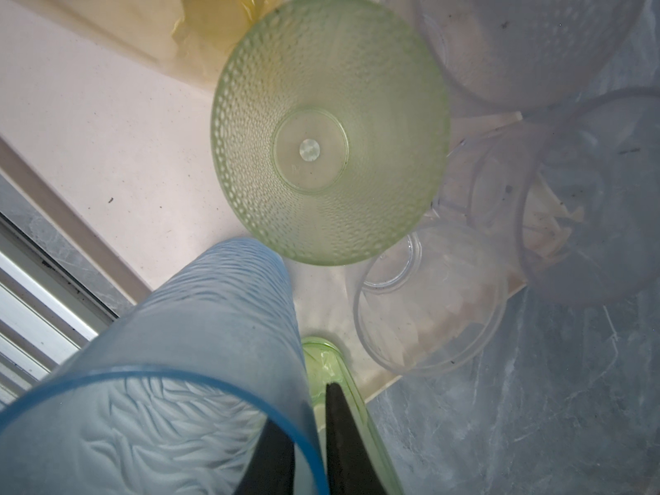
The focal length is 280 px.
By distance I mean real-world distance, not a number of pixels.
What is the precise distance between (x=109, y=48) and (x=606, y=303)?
1.336 feet

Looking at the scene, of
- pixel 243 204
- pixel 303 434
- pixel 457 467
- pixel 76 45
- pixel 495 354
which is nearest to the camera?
pixel 303 434

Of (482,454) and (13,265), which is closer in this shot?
(13,265)

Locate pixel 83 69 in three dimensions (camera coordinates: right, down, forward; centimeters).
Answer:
(-14.2, -9.6, 14.9)

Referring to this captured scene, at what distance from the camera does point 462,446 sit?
27.5 centimetres

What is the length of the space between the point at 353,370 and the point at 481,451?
16.1 cm

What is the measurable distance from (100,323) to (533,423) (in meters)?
0.38

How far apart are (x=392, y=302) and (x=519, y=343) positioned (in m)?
0.13

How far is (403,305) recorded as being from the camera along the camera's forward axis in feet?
0.72

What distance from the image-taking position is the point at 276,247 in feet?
0.31

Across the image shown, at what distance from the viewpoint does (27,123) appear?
0.15 m

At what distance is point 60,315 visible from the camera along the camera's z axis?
0.19 metres

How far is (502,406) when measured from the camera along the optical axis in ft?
0.88

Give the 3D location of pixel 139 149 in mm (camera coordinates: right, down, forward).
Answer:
(-118, -57, 164)

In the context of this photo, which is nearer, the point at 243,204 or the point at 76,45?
the point at 243,204

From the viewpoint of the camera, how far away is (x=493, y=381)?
25.9cm

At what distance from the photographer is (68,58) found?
0.15 m
